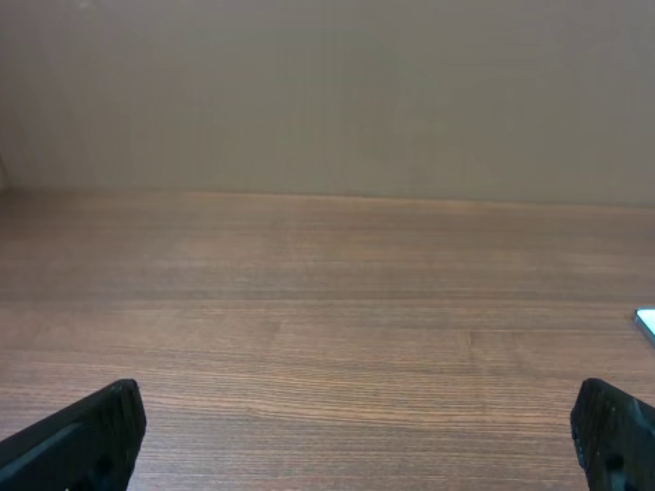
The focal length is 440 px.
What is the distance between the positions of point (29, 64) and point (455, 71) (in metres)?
0.560

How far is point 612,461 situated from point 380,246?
434 millimetres

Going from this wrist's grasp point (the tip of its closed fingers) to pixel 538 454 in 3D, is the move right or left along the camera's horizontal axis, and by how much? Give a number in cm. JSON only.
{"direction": "right", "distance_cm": 12.8}

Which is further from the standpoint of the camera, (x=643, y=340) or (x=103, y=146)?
(x=103, y=146)

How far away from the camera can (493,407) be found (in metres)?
0.305

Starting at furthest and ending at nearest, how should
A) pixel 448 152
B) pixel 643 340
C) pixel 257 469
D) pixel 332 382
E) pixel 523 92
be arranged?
pixel 448 152 > pixel 523 92 > pixel 643 340 > pixel 332 382 > pixel 257 469

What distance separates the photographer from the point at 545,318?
386 mm

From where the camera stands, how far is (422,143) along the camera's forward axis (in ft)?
1.950

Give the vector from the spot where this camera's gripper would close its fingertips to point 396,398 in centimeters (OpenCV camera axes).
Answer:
(4.3, 7.7, 22.1)

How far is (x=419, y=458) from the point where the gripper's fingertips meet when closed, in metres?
0.212

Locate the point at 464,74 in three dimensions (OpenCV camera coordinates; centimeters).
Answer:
(17.3, -21.6, 54.4)

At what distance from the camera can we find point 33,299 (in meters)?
0.442

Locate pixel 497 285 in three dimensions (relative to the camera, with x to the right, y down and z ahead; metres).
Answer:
(0.172, 0.041, 0.434)

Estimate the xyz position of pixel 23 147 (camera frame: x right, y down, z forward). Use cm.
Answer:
(-44.1, -14.2, 67.7)

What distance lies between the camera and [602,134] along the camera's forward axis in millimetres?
556

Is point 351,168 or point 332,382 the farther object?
point 351,168

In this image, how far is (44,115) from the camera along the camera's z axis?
0.648 meters

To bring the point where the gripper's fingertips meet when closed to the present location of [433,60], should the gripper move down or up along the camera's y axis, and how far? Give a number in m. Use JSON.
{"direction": "up", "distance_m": 0.264}

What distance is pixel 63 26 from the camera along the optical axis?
1.921 ft

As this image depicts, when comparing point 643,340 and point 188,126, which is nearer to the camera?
point 643,340

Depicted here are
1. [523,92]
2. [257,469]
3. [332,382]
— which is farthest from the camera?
[523,92]

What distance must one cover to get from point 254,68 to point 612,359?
513 mm

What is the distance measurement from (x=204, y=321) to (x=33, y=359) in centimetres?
13.1

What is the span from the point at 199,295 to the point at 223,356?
0.311 feet

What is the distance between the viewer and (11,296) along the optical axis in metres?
0.448

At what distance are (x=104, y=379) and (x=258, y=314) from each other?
0.424 feet

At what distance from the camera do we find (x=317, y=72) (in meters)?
0.569
